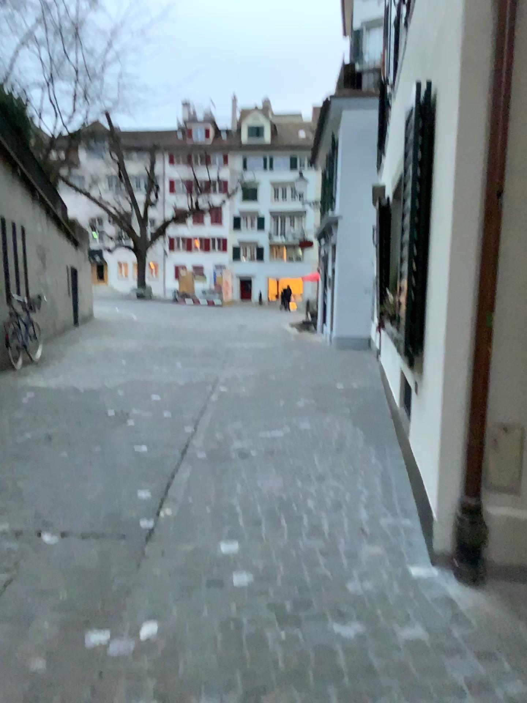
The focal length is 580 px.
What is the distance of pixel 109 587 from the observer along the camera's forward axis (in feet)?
8.20

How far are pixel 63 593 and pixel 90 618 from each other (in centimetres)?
25

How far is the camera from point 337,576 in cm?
254

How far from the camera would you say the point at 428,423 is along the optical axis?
109 inches

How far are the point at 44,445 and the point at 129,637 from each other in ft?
7.44

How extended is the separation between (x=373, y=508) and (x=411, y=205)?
1.71 meters

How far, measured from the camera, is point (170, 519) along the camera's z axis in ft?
10.6

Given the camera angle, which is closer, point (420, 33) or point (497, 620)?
point (497, 620)

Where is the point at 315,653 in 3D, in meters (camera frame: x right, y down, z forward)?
(0.18, 1.07, 2.01)

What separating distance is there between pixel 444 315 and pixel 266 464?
1.89m

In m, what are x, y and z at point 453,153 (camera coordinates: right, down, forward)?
(0.81, -0.81, 2.48)

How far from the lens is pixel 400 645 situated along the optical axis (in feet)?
6.77

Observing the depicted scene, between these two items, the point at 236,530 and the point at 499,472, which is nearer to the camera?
the point at 499,472

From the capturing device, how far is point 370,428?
4535 mm

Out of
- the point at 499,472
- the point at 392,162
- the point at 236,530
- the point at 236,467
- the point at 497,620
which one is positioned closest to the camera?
the point at 497,620

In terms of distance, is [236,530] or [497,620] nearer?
[497,620]

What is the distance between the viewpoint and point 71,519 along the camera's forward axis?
319cm

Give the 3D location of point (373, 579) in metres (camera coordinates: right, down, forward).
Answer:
(0.48, 1.01, 2.50)

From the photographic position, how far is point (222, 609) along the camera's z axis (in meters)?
2.30

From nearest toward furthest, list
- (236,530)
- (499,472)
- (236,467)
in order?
(499,472), (236,530), (236,467)

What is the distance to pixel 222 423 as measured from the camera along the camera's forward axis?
467 cm

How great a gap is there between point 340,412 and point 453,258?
7.95 ft

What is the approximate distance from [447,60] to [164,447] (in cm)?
308
